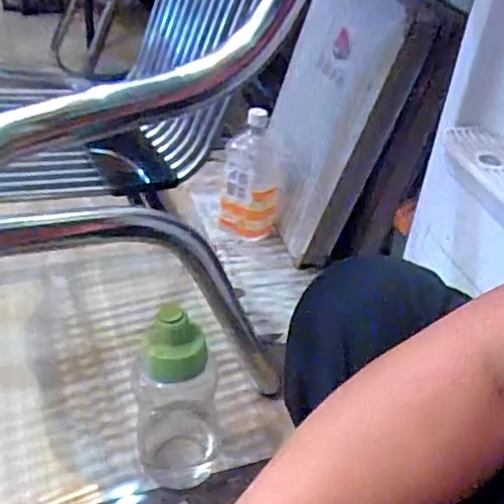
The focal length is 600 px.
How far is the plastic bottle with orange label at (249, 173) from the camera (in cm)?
108.3
